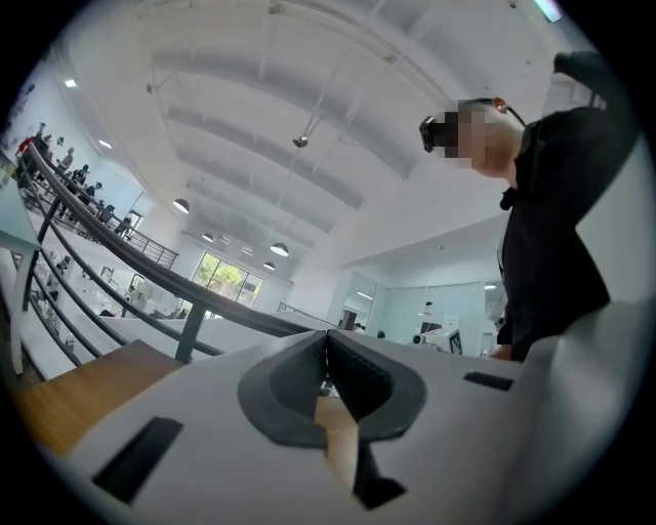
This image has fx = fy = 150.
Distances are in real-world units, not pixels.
(1) Q: distance between the spot at (192,199) and the spot at (374,255)?
Solution: 6.89 metres
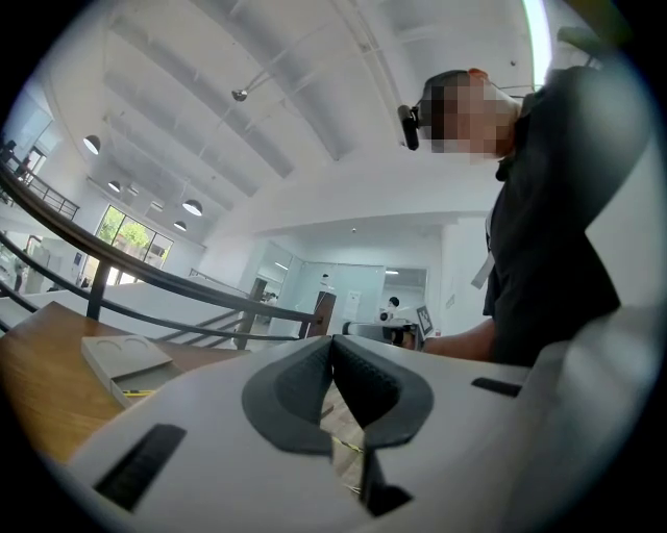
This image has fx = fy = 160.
(2) Q: distance between the spot at (449,180) and the spot at (189,214)?
Solution: 7.27 metres
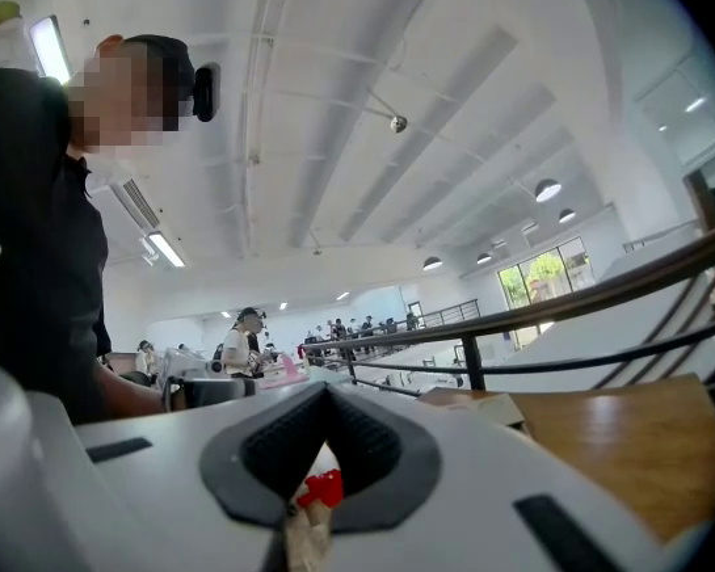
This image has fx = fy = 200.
(3) Q: distance between the spot at (243,186) and the spot at (240,210)?
Solution: 0.54 metres
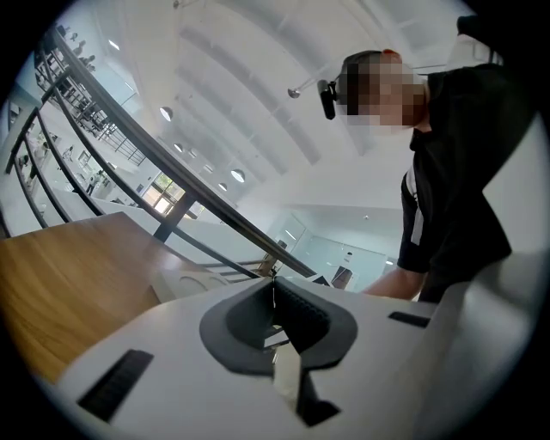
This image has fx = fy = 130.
(4) Q: distance between the spot at (388,253) and the spot at (247,172)?
Solution: 6.02 metres
